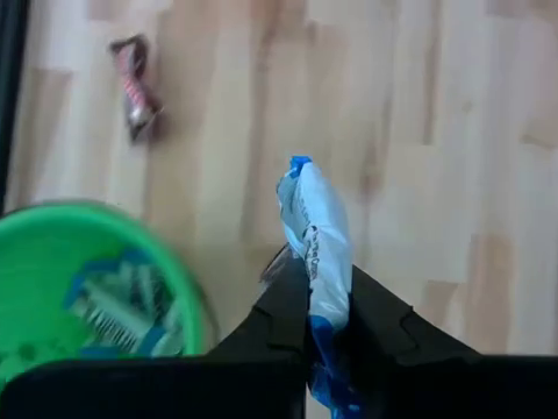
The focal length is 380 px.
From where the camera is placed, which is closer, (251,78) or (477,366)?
(477,366)

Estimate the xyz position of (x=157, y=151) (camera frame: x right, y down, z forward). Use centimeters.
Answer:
(-11.6, -5.5, 36.4)

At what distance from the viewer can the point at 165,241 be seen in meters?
0.359

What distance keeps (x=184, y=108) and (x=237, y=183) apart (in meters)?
0.089

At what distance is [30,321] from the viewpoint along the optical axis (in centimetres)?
29.3

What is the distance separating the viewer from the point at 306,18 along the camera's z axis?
1.208 ft

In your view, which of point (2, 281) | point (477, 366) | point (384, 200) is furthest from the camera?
point (384, 200)

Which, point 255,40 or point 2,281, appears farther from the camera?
point 255,40

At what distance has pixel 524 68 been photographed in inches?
14.21

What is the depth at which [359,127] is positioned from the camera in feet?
1.186

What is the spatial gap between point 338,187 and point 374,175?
0.121 ft

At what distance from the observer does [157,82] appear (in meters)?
0.368

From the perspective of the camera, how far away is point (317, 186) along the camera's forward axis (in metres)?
0.121

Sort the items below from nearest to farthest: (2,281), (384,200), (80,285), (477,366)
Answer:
(477,366) → (2,281) → (80,285) → (384,200)

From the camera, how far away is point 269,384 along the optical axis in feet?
0.114

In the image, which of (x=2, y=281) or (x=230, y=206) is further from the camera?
(x=230, y=206)

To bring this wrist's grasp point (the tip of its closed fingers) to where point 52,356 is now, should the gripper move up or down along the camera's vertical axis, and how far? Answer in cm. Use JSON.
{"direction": "down", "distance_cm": 9.9}

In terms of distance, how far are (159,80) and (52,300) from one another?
220mm

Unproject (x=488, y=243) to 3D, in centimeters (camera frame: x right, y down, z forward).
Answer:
(20.1, 3.3, 35.3)

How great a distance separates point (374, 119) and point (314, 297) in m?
0.312

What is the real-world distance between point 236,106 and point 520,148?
0.278 meters

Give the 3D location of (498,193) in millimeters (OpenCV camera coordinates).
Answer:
(211, -15, 355)

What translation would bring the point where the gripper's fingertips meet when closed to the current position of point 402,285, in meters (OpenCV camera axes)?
(0.105, 0.052, 0.244)

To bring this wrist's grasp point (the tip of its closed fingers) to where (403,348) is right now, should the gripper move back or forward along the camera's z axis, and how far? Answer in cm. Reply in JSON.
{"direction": "back", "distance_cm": 5.0}

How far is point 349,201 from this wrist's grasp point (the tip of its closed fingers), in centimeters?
25.6

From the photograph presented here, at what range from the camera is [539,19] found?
363 millimetres

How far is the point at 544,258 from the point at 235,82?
343 mm
